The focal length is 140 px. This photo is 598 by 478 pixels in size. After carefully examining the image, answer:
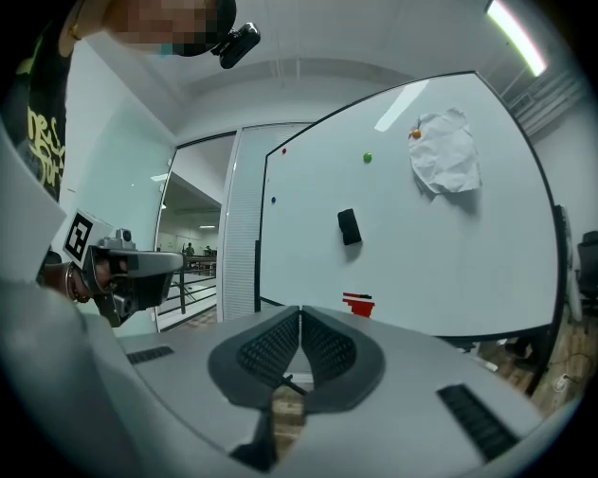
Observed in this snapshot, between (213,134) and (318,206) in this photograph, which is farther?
(213,134)

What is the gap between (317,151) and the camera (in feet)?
2.01

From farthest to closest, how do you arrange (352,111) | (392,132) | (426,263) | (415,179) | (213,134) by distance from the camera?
1. (213,134)
2. (352,111)
3. (392,132)
4. (415,179)
5. (426,263)

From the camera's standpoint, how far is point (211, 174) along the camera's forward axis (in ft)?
7.22

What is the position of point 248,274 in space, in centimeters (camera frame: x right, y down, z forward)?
(-40.4, 28.3, 111.1)

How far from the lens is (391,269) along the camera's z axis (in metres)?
0.36

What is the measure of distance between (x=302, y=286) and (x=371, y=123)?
27.98 inches

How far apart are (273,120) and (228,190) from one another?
1.05 metres

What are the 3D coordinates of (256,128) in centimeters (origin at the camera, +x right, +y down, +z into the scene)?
(-50.3, -131.3, 142.2)

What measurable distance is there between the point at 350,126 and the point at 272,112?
64.79 inches

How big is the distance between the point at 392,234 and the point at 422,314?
23.7 cm

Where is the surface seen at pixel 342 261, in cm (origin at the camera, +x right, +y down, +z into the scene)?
(14.6, 7.6, 46.9)

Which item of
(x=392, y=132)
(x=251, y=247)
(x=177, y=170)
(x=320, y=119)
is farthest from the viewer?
(x=177, y=170)

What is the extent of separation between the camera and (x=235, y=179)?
127.8 centimetres

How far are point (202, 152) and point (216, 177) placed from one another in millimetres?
578

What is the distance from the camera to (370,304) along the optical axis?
38.6 cm

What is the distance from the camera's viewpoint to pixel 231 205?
122.1 cm

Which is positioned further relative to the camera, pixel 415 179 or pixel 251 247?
pixel 251 247

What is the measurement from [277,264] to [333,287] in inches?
12.26

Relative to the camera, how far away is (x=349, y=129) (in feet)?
1.67

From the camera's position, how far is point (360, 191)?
45.7cm

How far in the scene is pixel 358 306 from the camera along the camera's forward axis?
1.340 feet
